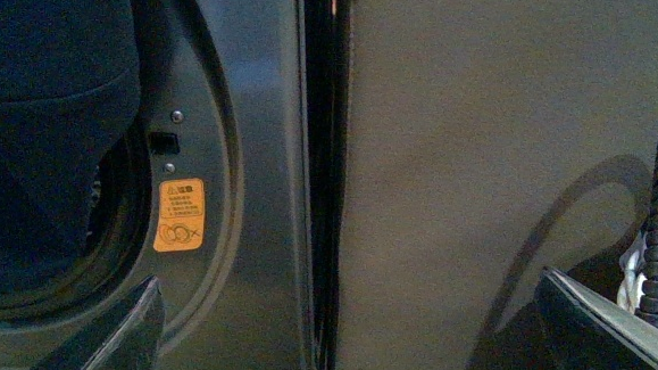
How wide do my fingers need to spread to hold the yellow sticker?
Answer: around 3.4cm
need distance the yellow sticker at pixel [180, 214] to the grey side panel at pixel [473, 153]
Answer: around 20.4cm
